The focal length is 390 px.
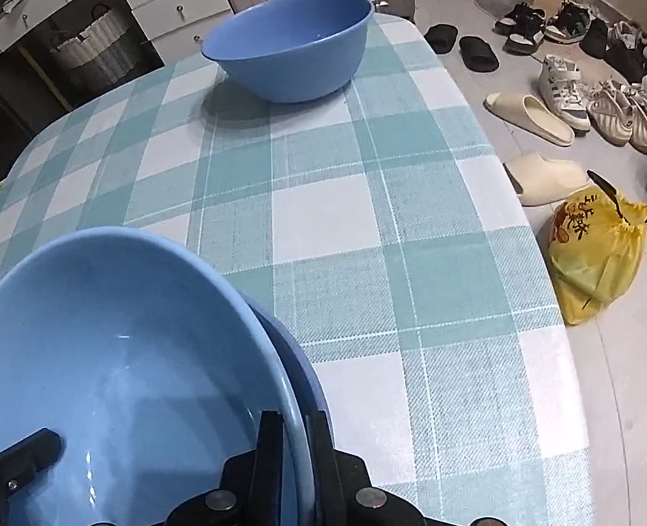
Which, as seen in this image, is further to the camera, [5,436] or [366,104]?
[366,104]

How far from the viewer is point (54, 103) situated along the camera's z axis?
58.88 inches

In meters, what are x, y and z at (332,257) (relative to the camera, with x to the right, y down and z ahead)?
(0.006, -0.004, 0.268)

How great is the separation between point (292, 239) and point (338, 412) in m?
0.130

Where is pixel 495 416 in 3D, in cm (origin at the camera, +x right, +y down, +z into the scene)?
(9.9, 8.1, 19.1)

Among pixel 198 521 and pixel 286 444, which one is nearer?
pixel 198 521

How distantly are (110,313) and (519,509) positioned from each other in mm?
231

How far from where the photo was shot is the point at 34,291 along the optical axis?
13.2 centimetres

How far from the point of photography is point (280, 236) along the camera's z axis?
28.8 cm

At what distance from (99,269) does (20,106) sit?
191.4 cm

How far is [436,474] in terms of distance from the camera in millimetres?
180

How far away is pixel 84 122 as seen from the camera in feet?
1.683

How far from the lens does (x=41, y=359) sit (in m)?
0.143

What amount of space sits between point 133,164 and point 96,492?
1.157ft

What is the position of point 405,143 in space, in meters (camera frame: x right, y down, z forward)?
(0.070, -0.104, 0.318)

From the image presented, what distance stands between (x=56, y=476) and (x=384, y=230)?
254mm

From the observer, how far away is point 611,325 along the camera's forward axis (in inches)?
24.16

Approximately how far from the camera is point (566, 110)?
884 millimetres

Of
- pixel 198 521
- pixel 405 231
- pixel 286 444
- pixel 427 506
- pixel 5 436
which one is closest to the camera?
pixel 198 521

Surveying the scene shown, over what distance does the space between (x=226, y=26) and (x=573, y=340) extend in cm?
74.0

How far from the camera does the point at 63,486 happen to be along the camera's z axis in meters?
0.137

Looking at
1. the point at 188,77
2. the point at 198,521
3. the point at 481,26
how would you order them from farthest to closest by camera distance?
the point at 481,26 → the point at 188,77 → the point at 198,521

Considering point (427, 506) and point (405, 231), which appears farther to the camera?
point (405, 231)
